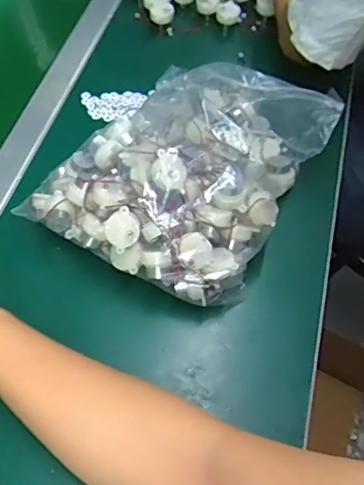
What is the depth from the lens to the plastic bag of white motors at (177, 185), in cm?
54.2
